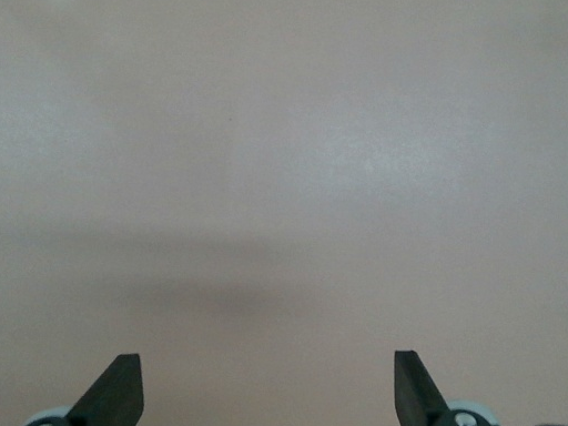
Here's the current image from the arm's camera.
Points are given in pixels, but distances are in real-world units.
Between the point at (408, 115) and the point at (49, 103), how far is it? 527 mm
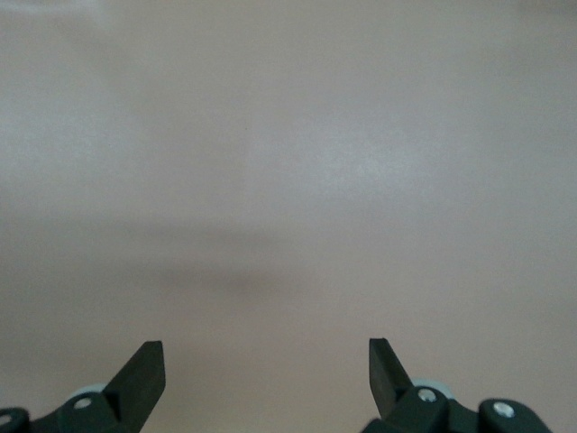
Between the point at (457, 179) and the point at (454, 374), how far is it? 352 mm
